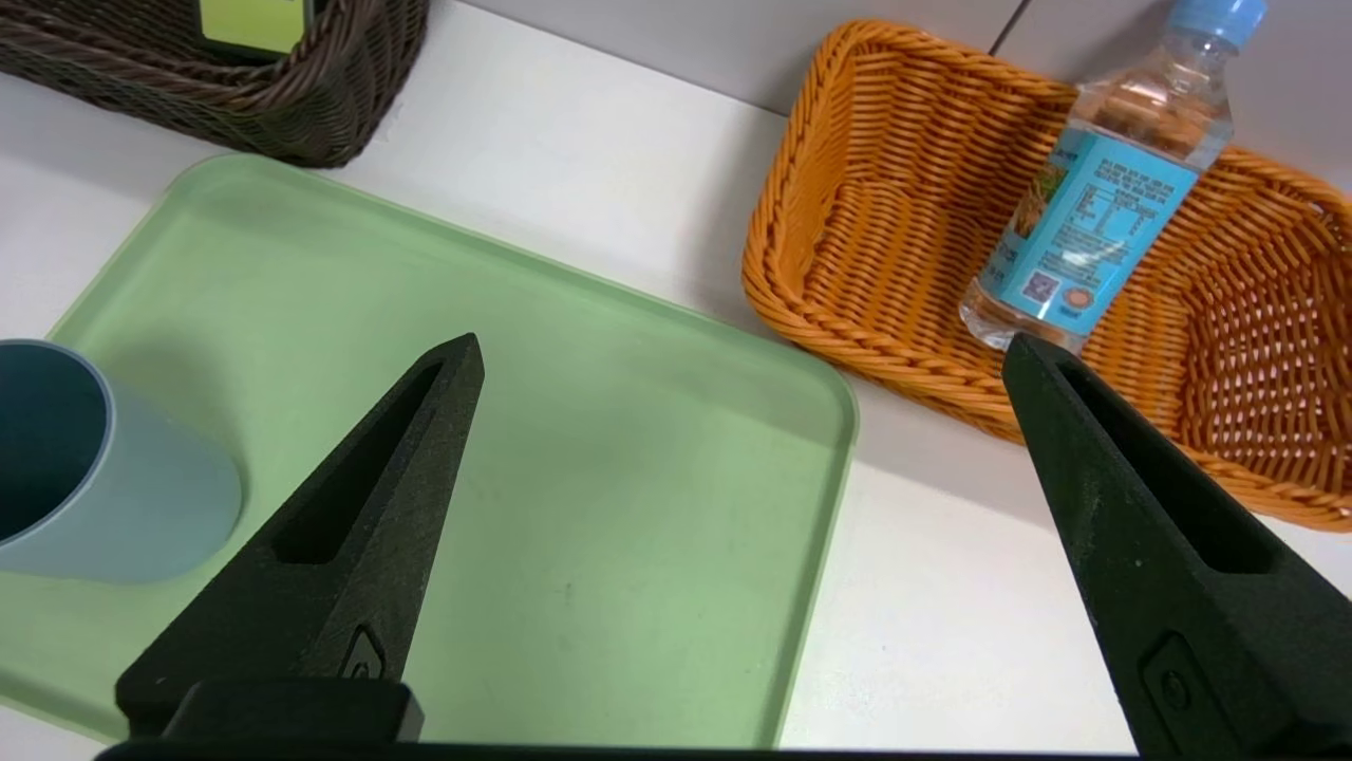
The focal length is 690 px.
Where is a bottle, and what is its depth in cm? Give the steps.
Location: (1147, 130)
Edges: (1064, 129), (1176, 209)
Apparent size = √((1176 − 1064)² + (209 − 129)²) = 138 px
True size ≈ 6.1 cm
Distance from the camera = focal length × true size / apparent size = 690 × 6.1 / 138 = 30.5 cm
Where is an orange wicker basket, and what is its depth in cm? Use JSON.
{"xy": [922, 123], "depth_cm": 38.7}
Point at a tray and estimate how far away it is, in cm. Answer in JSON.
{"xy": [617, 606], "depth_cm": 31.6}
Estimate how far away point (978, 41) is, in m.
0.355
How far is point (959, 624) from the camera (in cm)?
33.3
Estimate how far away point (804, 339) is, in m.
0.287
